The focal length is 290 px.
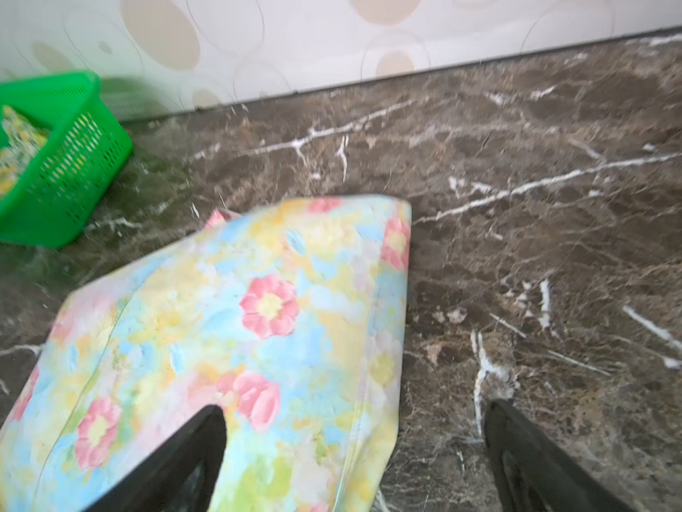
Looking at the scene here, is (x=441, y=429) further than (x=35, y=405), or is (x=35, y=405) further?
(x=35, y=405)

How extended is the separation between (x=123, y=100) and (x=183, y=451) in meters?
0.674

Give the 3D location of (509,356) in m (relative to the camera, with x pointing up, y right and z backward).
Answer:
(-0.074, 0.134, -0.220)

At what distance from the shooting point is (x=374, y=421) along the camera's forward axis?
198 millimetres

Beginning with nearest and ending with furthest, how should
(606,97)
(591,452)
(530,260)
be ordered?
1. (591,452)
2. (530,260)
3. (606,97)

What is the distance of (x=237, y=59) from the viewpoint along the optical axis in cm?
45.5

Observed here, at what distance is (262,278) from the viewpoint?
24.7 cm

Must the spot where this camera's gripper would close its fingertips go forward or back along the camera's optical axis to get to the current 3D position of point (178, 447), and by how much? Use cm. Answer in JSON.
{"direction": "back", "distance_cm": 2.0}

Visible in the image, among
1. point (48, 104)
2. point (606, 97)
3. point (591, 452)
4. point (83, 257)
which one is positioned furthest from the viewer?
point (48, 104)

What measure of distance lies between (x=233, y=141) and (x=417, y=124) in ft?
0.880

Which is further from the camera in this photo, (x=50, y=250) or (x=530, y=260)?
(x=50, y=250)

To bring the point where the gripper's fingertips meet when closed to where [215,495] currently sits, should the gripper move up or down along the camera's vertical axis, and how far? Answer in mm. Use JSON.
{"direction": "down", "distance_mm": 89}

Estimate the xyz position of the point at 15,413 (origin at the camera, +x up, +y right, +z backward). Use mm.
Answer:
(-130, -288, -270)

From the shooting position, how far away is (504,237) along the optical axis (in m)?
0.261

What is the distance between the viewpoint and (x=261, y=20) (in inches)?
15.89

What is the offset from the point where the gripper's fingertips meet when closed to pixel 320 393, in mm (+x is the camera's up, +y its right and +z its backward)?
(-38, -19, -104)

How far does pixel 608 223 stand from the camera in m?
0.239

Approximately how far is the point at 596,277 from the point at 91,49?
2.409ft

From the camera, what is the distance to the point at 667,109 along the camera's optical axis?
26.7 centimetres

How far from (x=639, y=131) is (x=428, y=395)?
0.314 meters

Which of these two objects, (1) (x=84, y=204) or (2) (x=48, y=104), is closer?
(1) (x=84, y=204)

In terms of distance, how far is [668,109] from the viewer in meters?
0.267

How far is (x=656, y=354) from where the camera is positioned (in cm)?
19.4

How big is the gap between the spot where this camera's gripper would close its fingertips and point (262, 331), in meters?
0.145

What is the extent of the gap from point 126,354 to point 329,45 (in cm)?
43.1

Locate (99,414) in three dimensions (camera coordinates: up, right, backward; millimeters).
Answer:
(-116, -189, -235)

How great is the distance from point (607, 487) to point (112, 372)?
0.369m
